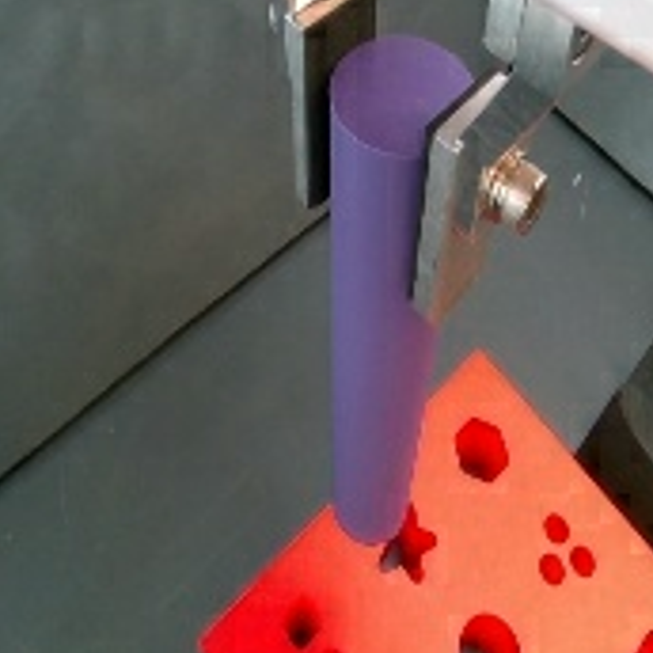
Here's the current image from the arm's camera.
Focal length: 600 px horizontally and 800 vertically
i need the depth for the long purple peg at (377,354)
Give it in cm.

17.2 centimeters.

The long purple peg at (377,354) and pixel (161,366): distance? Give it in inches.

11.8 inches.

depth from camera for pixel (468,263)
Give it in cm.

13.8 centimeters.

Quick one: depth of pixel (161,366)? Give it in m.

0.440 meters.

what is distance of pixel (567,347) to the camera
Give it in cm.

46.7 centimeters.

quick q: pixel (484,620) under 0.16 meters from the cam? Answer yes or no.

No.

